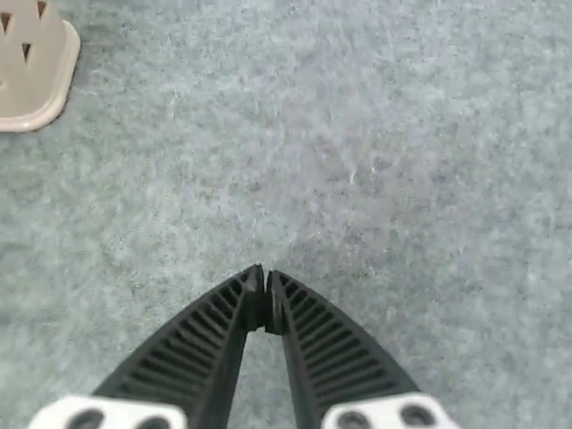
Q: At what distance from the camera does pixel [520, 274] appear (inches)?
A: About 6.7 in from the camera.
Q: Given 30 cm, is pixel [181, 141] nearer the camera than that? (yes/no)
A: yes
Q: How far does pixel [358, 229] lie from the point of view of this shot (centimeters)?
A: 17.7 cm or so.
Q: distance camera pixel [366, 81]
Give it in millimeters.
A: Close to 205 mm.
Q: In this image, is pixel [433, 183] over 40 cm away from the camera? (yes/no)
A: no
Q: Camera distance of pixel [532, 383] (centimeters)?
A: Depth: 15.5 cm.
